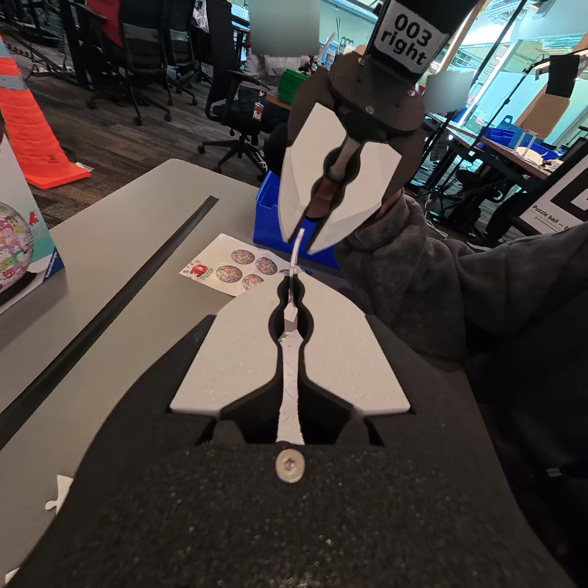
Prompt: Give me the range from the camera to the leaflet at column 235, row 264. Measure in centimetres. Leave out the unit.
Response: 47.4

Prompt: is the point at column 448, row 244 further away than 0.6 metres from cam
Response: no

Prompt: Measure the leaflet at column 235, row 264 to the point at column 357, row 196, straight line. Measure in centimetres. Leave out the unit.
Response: 36.0

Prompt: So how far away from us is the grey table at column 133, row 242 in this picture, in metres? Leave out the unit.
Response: 0.434

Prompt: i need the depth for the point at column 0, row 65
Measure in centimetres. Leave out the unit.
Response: 111.0

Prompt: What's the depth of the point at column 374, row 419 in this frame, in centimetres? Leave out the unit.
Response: 6.1

